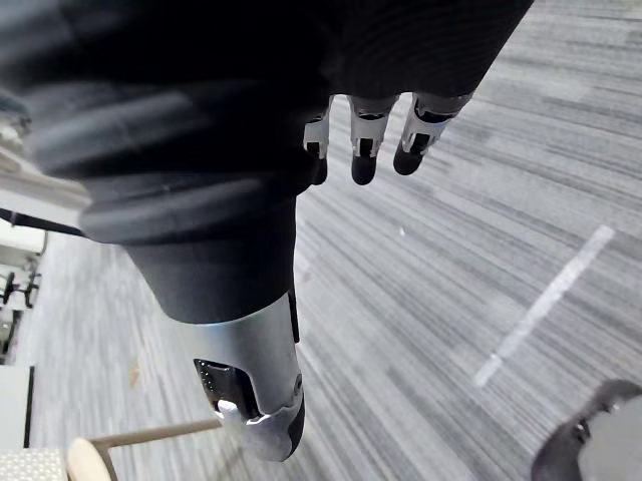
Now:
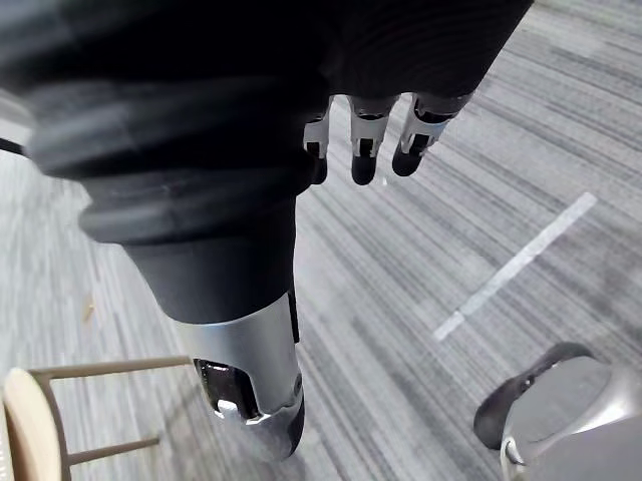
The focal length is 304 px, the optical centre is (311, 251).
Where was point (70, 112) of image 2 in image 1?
on the gripper
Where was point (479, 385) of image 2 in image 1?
[530, 433]
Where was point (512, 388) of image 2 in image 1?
[565, 434]
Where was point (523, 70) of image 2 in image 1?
[518, 120]
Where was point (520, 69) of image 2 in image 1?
[515, 120]
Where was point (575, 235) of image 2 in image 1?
[599, 269]
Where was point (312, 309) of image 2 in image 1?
[346, 360]
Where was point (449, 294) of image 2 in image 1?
[483, 336]
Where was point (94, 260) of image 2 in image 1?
[139, 324]
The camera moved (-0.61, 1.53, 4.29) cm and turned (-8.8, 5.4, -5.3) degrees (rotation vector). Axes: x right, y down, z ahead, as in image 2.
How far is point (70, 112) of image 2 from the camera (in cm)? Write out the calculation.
Match in image 1: it moves with the camera, so can't triangulate
Estimated depth ≈ 4.5 cm
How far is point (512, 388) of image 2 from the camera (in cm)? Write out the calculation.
Match in image 1: (565, 434)
Lens distortion: small
Without the rotation = (565, 434) rotated by (8.8, -5.4, 5.3) degrees = (490, 384)
Disparity in x = 490 − 512 = -22 px
Pixels from centre = 490 − 311 = 179 px
Depth = (focal length × move right − pixels from centre × move ahead) ÷ disparity = (304 × (-0.61) − 179 × 4.29) ÷ (-22) = (-185.44 − 767.91) ÷ (-22) = -953.35 ÷ (-22) = 43.3 cm
